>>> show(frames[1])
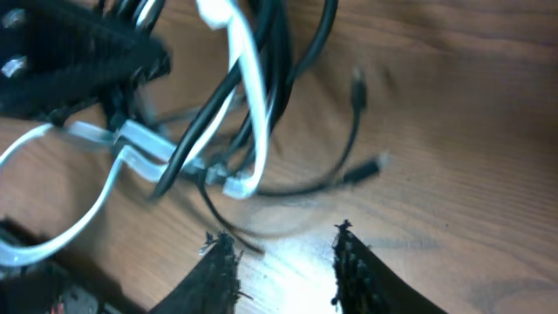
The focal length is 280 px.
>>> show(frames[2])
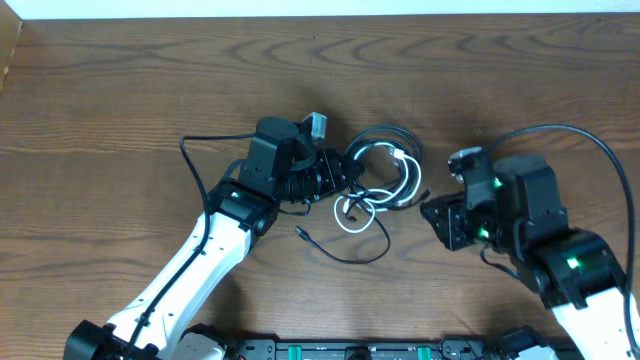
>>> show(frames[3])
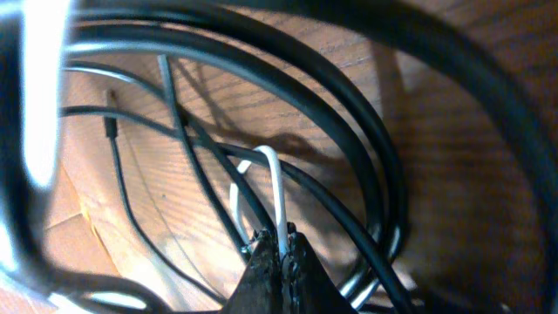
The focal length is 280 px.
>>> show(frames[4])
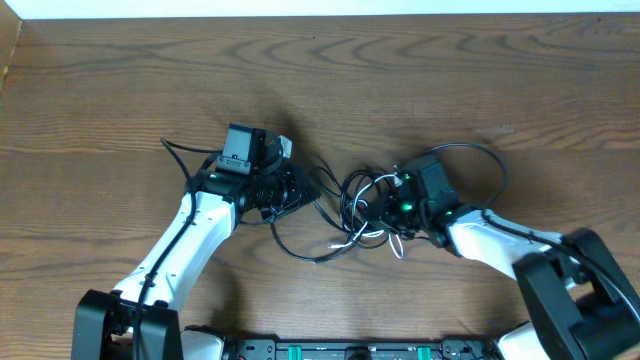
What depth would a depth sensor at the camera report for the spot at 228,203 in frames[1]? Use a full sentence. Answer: The distance between the camera and the spot at 228,203 in frames[1] comes out to 33.8 cm.
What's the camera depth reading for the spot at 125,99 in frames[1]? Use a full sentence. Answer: The spot at 125,99 in frames[1] appears at a camera distance of 15.4 cm.
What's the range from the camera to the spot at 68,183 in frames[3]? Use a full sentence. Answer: The depth of the spot at 68,183 in frames[3] is 68.1 cm.
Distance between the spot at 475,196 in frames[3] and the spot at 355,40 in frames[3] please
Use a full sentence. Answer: The real-world distance between the spot at 475,196 in frames[3] and the spot at 355,40 in frames[3] is approximately 4.4 cm.
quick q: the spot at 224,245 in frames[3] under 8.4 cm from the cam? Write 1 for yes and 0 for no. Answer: 0
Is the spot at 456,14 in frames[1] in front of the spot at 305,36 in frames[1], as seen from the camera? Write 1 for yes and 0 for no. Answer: 1
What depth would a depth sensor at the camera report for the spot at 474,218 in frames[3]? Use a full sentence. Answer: The camera is separated from the spot at 474,218 in frames[3] by 6.3 cm.
